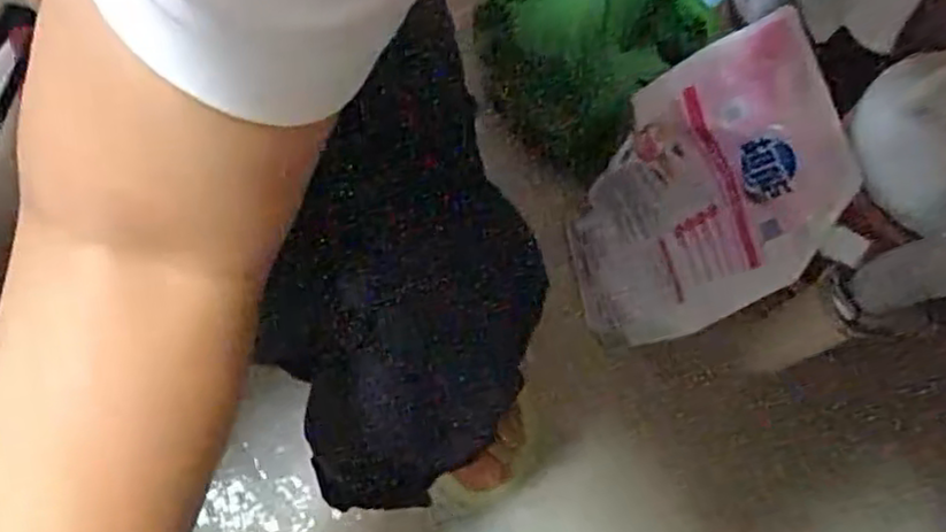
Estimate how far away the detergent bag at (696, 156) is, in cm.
64.1
